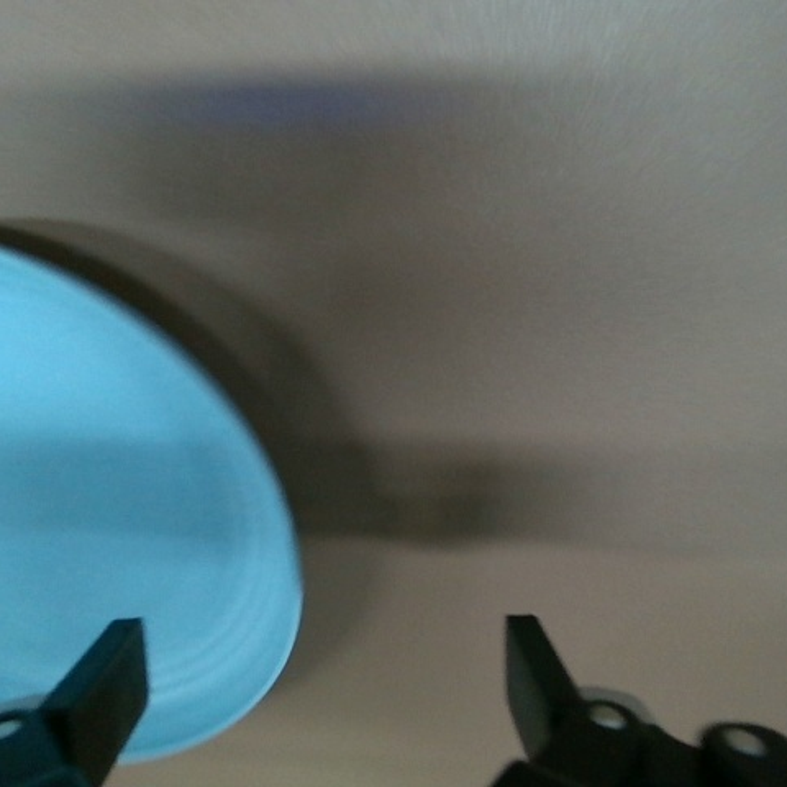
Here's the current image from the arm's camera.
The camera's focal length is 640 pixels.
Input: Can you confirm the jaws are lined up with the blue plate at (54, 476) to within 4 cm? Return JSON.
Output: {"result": false}
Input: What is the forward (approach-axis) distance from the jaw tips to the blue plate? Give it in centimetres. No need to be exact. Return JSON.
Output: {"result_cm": 5}
